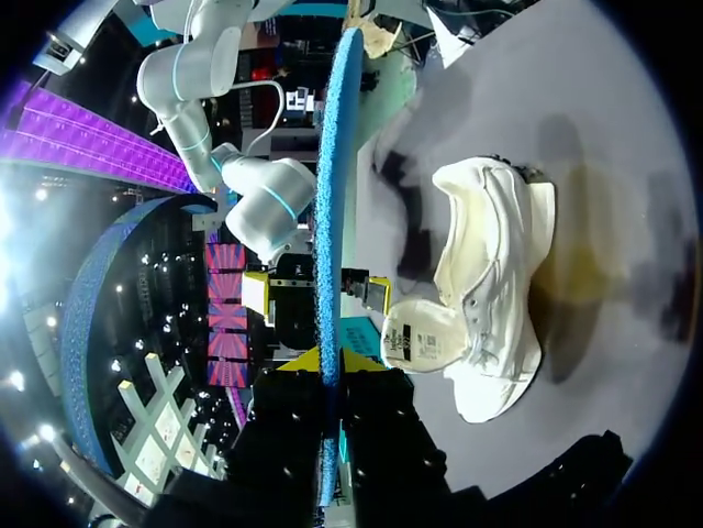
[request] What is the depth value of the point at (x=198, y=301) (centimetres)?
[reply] 608.8 cm
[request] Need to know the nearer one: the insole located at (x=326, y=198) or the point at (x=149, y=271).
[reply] the insole located at (x=326, y=198)
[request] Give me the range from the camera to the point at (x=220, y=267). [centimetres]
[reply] 623.2 cm
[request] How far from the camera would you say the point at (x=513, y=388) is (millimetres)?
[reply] 164 mm
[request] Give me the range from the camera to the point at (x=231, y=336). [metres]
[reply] 6.413 m
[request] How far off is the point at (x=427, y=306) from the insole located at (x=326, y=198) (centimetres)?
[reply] 17.2 cm
